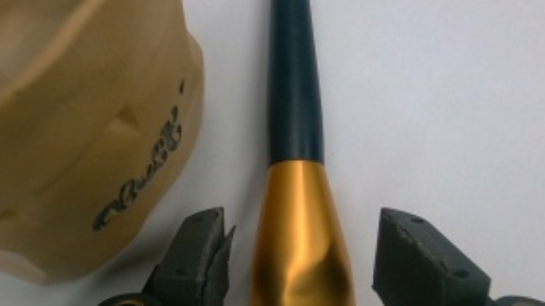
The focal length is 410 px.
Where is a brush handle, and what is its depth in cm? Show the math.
Location: (292, 79)
Edge pixels: (269, 77), (316, 77)
Apparent size = 316 − 269 = 47 px
Physical size ≈ 1.3 cm
Depth = focal length × physical size / apparent size = 410 × 1.3 / 47 = 11.3 cm
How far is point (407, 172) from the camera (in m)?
0.135
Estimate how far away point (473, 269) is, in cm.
7.1
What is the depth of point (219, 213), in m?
0.096
